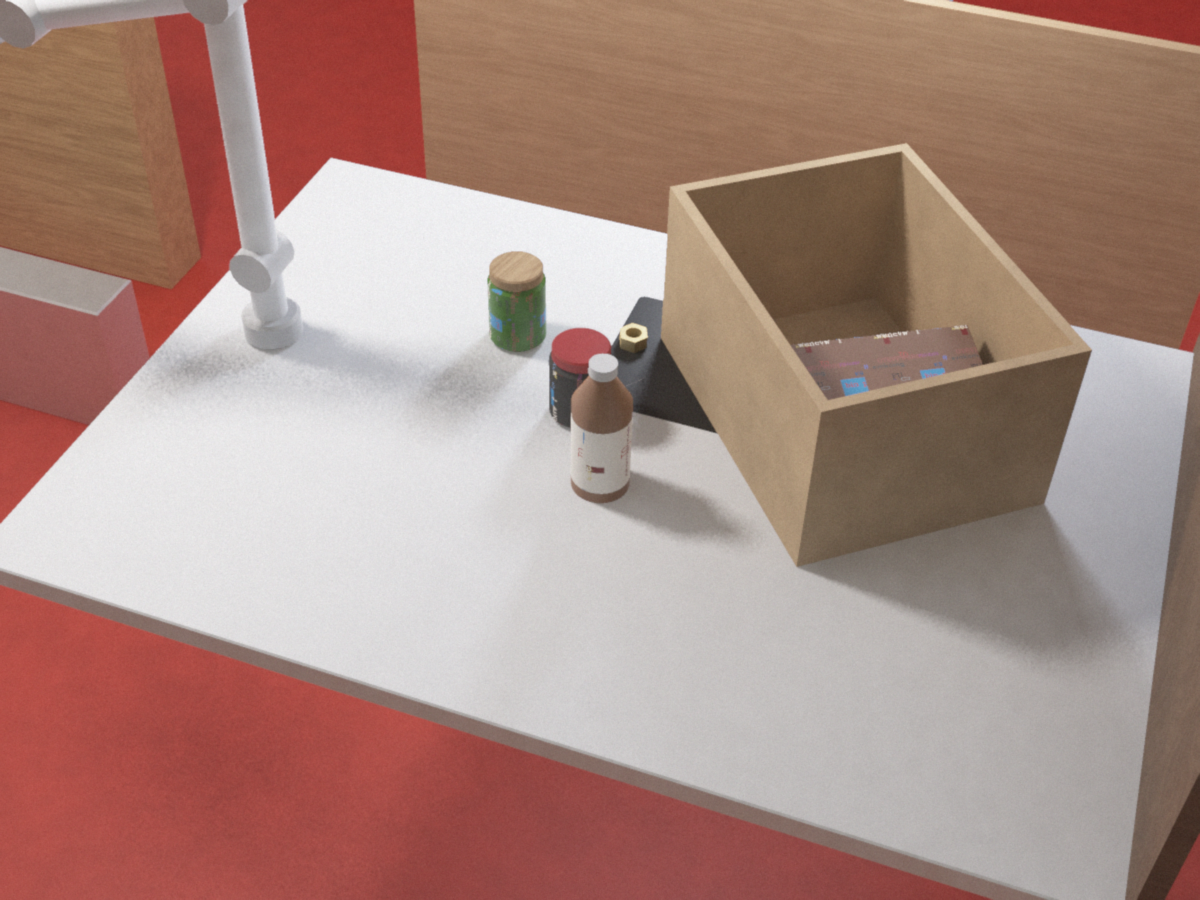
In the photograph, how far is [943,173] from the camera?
220.1 centimetres

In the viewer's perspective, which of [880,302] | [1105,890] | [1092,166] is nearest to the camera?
[1105,890]

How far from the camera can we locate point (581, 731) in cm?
145.7

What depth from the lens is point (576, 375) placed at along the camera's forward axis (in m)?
1.704

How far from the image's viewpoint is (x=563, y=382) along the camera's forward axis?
1.714 metres

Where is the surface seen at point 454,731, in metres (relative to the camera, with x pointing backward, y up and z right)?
(-2.605, -0.478, -0.247)

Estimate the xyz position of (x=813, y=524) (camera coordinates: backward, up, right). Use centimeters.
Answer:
(-157.6, -7.7, 21.9)

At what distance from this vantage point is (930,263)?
179.2 cm

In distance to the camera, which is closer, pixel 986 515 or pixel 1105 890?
pixel 1105 890

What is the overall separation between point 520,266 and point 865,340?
0.416 metres

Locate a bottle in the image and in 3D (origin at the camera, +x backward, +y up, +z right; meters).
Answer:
[601, 433], at (-1.606, 0.017, 0.002)

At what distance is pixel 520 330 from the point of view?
72.12 inches

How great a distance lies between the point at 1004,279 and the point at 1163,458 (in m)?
0.302

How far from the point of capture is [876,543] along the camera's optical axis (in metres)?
1.635

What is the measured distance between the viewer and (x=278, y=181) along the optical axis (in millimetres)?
3794

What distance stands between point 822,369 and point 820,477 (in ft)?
0.585

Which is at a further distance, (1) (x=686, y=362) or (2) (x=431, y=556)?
(1) (x=686, y=362)

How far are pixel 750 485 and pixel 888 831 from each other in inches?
17.56
